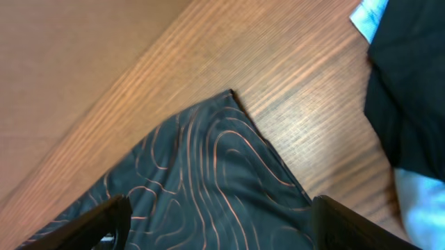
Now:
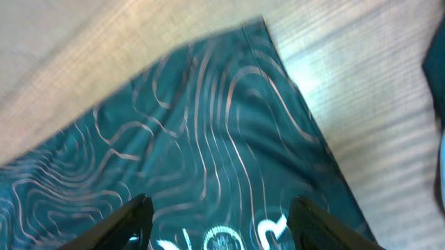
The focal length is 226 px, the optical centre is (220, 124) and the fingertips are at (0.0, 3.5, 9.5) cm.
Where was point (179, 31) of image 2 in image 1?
[168, 104]
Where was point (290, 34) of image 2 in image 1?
[256, 98]
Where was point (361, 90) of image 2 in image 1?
[321, 139]
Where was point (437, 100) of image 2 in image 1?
[383, 141]
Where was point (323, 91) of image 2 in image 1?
[291, 143]
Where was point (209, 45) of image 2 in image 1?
[191, 113]
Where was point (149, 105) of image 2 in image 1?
[150, 170]
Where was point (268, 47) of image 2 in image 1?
[238, 112]
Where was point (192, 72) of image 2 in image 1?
[181, 138]
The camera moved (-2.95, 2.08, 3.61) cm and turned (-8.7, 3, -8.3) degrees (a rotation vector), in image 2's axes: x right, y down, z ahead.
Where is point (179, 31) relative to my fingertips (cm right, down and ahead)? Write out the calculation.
Same point in image 1: (168, 104)
Lens distortion: small
Without the rotation = (168, 104) rotated by (8.7, -3, 8.3) degrees = (160, 60)
Disparity in y = 60 - 31 = 29 px
Pixels from centre = 60 - 124 = -64 px
Depth = (focal length * move down - pixels from centre * move ahead) / disparity = (226 * 2.08 - (-64) * 3.61) / 29 = (470.08 - (-231.04)) / 29 = 701.12 / 29 = 24.2 cm
Right of the camera = (x - centre x) * depth / focal length = (179 - 220) * 24.2 / 226 = -4.4 cm
Down from the camera = (y - centre y) * depth / focal length = (31 - 124) * 24.2 / 226 = -10.0 cm
From the fingertips = (right, down, depth) - fingertips = (-4.4, -10.0, 24.2) - (0.0, 3.5, 9.5) = (-4.4, -13.5, 14.7) cm
Between the fingers? no
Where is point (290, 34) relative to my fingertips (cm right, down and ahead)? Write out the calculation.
Same point in image 1: (256, 98)
Lens distortion: small
Without the rotation = (256, 98) rotated by (8.7, -3, 8.3) degrees = (251, 68)
Disparity in x = 251 - 290 = -39 px
Pixels from centre = 251 - 220 = 31 px
Depth = (focal length * move right - pixels from centre * move ahead) / disparity = (226 * (-2.95) - 31 * 3.61) / (-39) = (-666.7 - 111.91) / (-39) = -778.61 / (-39) = 20.0 cm
Right of the camera = (x - centre x) * depth / focal length = (290 - 220) * 20.0 / 226 = 6.2 cm
Down from the camera = (y - centre y) * depth / focal length = (34 - 124) * 20.0 / 226 = -8.0 cm
From the fingertips = (right, down, depth) - fingertips = (6.2, -8.0, 20.0) - (0.0, 3.5, 9.5) = (6.2, -11.5, 10.5) cm
Between the fingers? no
